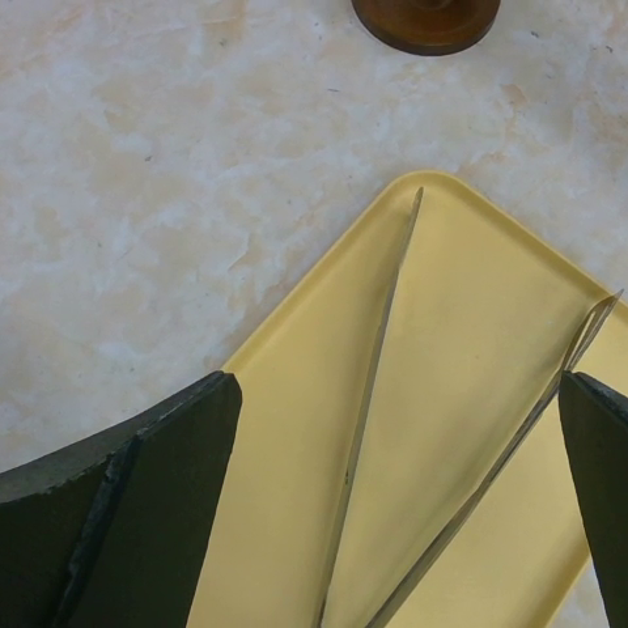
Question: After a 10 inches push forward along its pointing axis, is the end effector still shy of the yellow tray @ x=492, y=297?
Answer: nope

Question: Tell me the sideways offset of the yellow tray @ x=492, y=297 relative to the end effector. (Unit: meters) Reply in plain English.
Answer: The side offset from the fingertips to the yellow tray @ x=492, y=297 works out to 0.059 meters right.

